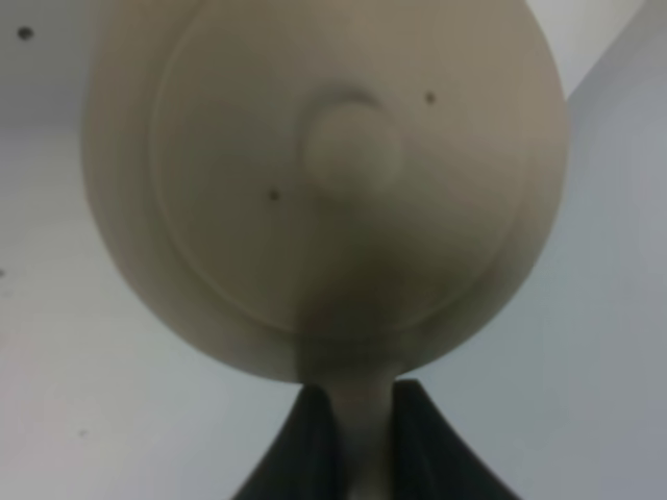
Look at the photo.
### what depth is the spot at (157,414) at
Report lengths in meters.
0.381 m

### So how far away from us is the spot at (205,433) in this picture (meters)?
0.447 m

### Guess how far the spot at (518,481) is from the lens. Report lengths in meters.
0.545 m

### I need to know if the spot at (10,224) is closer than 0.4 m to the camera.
yep

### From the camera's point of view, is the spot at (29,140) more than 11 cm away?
yep

